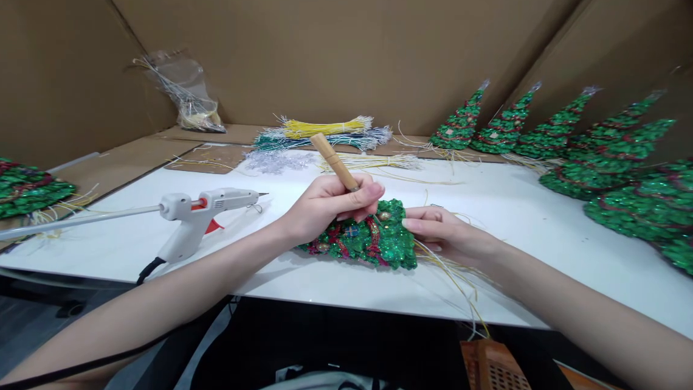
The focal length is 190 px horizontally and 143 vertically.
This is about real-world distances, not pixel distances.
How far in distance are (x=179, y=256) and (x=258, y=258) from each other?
5.07 inches

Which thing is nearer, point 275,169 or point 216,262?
point 216,262

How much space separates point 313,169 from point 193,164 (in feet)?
0.851

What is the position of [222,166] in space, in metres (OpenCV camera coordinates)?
(-0.267, -0.081, 0.392)

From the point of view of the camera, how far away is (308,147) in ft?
1.656

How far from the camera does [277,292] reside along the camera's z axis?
0.205 meters

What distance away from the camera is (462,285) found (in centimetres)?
22.8

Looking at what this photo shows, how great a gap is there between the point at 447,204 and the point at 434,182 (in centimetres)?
8.2

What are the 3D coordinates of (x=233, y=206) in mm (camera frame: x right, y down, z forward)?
(-149, 19, 243)

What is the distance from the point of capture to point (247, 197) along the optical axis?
25.8 centimetres

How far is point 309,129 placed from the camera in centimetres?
49.3

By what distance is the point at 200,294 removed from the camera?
160mm

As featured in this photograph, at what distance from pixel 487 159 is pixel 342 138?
0.369m

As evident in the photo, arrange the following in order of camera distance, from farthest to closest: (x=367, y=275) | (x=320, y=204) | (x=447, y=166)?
(x=447, y=166) → (x=367, y=275) → (x=320, y=204)

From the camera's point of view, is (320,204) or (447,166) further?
(447,166)

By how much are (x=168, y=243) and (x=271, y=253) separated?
138mm

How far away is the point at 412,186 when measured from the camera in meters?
0.384

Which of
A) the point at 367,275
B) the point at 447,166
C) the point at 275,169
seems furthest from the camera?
the point at 447,166

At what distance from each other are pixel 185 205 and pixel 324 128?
16.25 inches

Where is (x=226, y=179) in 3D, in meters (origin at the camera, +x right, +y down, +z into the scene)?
(-0.234, -0.040, 0.356)

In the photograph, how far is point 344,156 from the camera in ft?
1.458

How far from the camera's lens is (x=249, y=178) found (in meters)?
0.370
